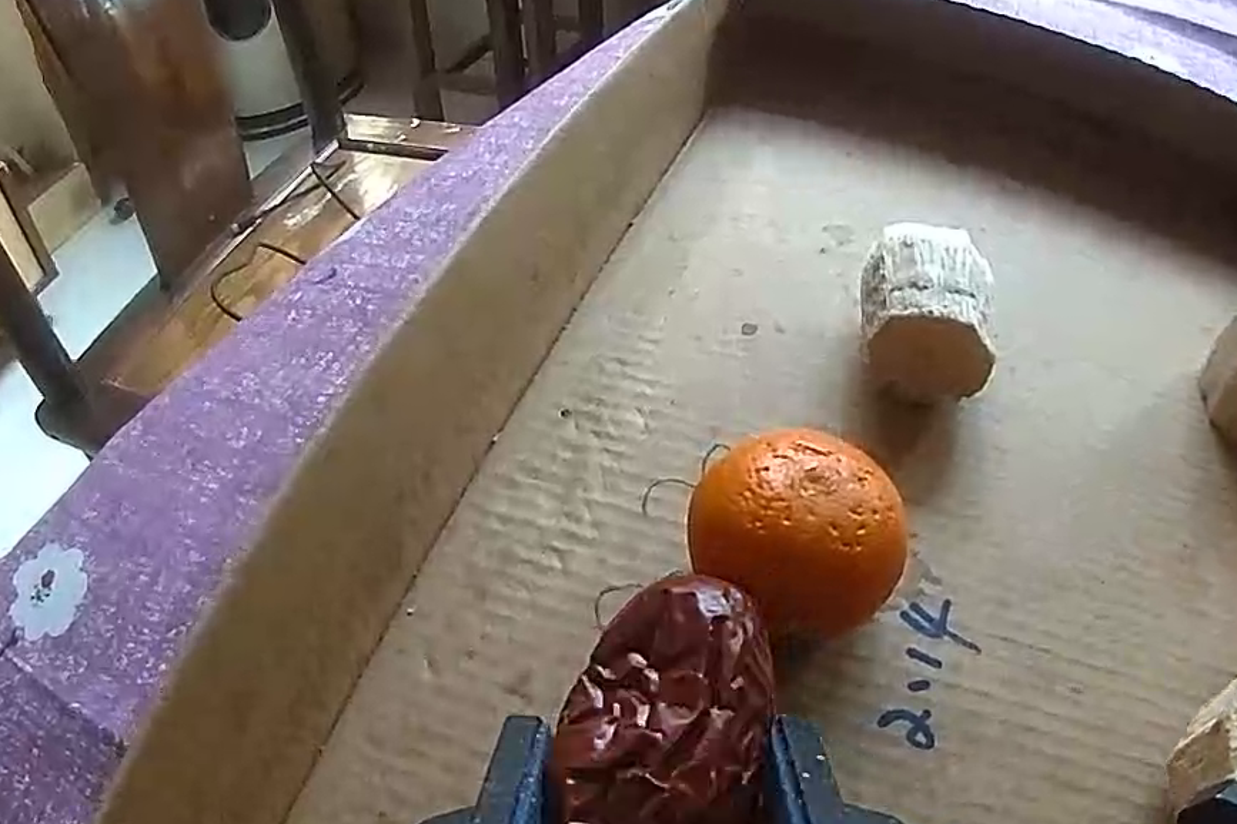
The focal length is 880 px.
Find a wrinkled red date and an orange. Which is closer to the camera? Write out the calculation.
Wrinkled red date: at (658, 744), depth ≈ 10.6 cm
Orange: at (801, 519), depth ≈ 12.7 cm
Depths: 10.6 < 12.7
Answer: wrinkled red date
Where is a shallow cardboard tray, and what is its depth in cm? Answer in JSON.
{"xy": [649, 300], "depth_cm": 19.3}
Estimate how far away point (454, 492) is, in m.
0.157
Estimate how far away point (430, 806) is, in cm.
12.6
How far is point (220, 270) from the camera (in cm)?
61.4
